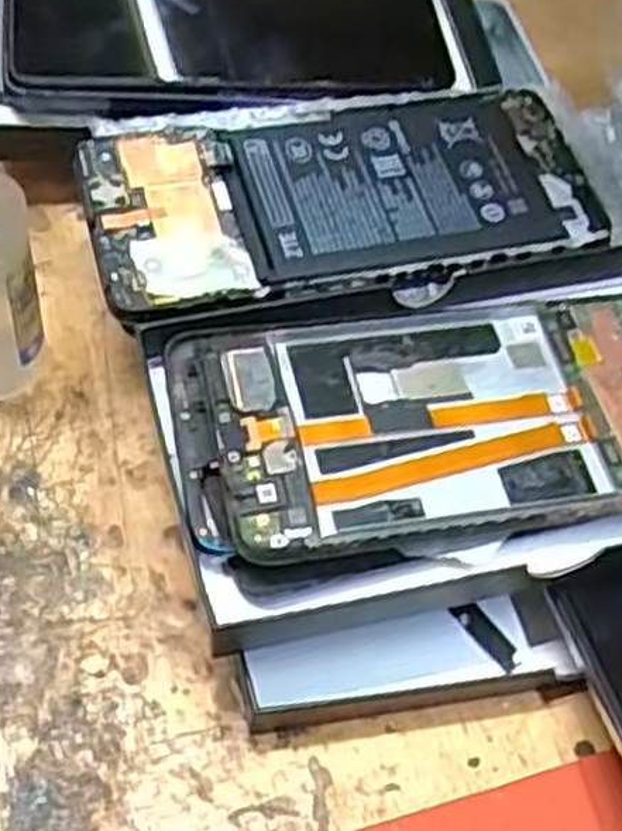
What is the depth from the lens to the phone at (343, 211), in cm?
32.3
